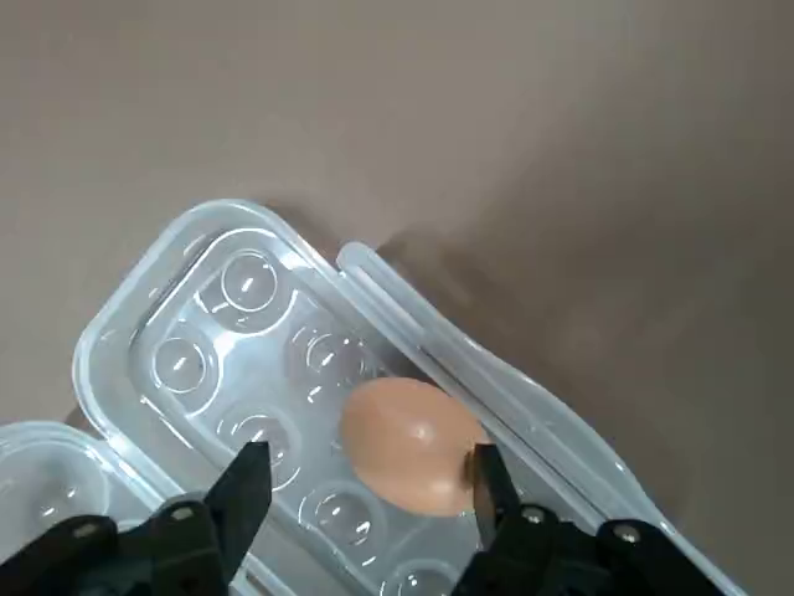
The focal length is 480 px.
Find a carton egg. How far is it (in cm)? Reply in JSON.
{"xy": [410, 446], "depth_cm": 16.1}
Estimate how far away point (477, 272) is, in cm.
19.0
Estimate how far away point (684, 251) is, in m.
0.183
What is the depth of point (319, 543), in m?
0.203
